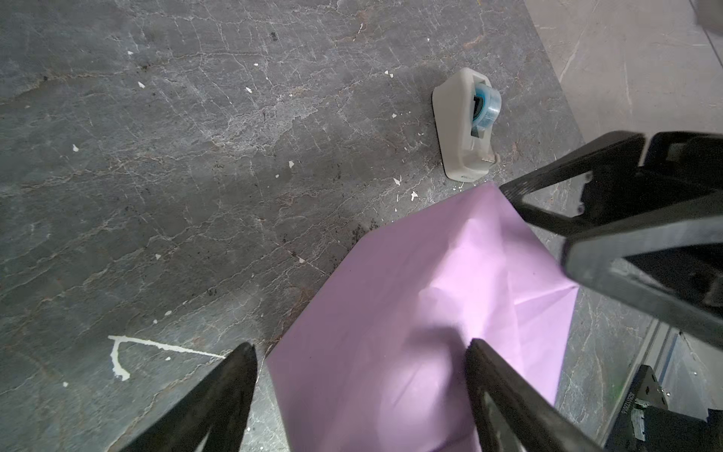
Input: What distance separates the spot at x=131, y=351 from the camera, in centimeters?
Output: 14.8 cm
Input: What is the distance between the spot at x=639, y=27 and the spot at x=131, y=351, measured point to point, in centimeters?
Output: 83.3 cm
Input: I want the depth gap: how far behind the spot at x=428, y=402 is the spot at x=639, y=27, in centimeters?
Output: 39.0 cm
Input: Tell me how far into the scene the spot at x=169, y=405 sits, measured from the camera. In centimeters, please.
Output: 15.0 cm
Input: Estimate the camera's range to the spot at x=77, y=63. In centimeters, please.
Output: 16.7 cm
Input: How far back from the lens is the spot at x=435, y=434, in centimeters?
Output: 7.8 cm
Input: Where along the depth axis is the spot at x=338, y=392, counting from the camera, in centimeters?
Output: 8.6 cm
